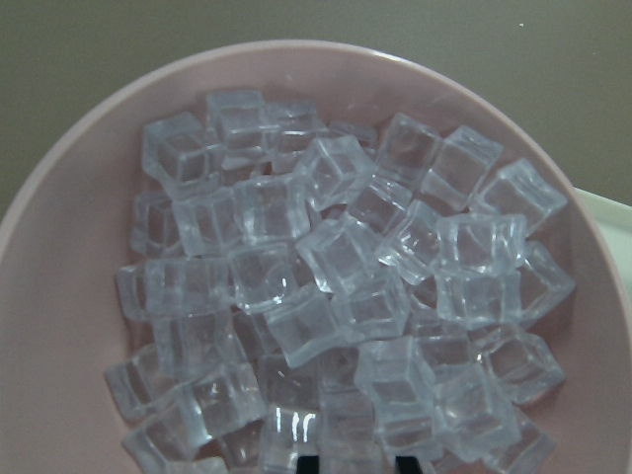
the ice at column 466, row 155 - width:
20mm
